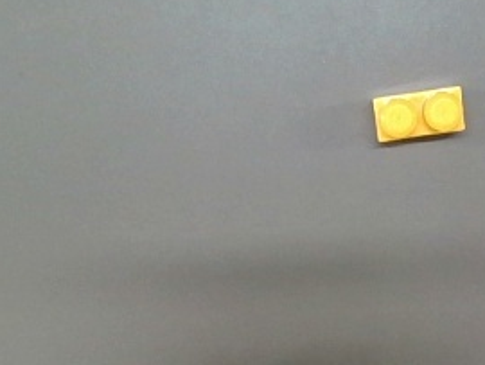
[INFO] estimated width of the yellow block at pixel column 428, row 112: 3.2 centimeters
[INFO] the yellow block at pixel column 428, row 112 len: 6.1 centimeters
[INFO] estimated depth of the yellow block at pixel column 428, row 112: 48.6 centimeters
